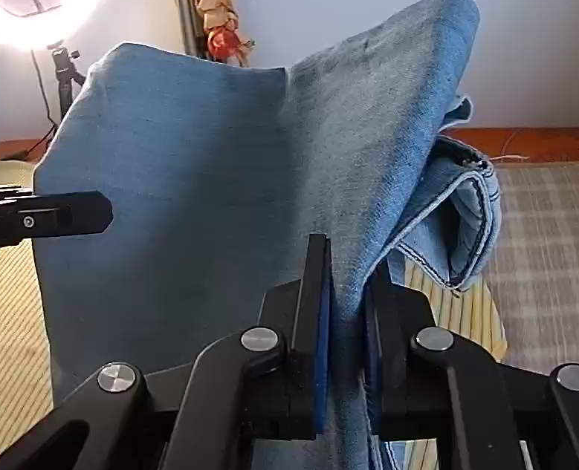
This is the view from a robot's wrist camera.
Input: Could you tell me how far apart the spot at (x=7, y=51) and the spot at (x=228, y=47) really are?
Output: approx. 46.5 centimetres
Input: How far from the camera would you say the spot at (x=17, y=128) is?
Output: approx. 76.8 centimetres
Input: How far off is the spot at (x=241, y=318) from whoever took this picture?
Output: approx. 16.6 centimetres
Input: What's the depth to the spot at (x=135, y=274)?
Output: approx. 19.3 centimetres
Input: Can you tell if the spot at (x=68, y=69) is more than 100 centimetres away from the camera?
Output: nope
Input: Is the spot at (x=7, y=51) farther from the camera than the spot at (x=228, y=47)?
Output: yep
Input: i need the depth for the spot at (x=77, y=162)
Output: approx. 19.5 centimetres
